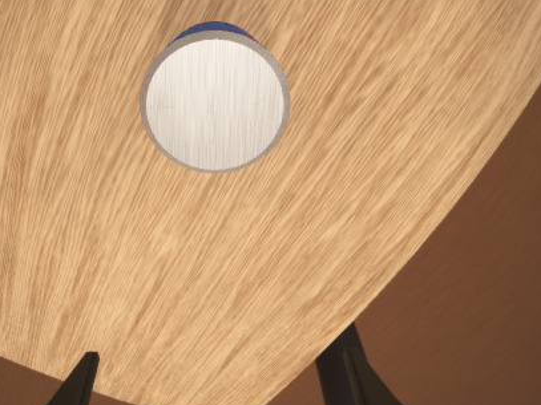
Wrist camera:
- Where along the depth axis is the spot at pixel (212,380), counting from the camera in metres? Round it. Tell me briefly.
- About 0.45 m.
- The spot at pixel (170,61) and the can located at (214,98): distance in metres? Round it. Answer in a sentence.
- They're about 0.03 m apart.
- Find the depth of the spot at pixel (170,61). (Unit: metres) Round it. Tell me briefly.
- Roughly 0.17 m from the viewpoint.
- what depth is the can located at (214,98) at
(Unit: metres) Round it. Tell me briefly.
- About 0.18 m from the camera.
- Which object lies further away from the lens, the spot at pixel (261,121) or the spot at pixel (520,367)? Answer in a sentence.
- My answer is the spot at pixel (520,367).
